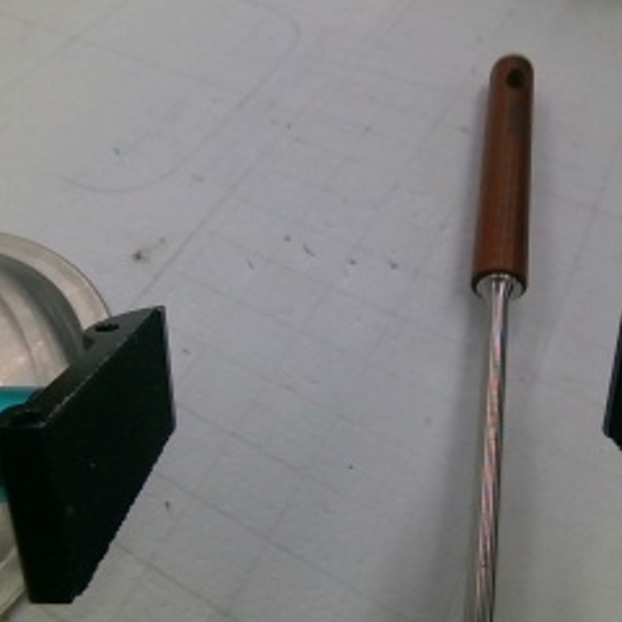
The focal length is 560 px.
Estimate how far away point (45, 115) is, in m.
0.24
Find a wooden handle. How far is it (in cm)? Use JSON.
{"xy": [501, 257], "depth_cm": 17.4}
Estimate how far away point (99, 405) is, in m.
0.08
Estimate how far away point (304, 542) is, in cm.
14.6
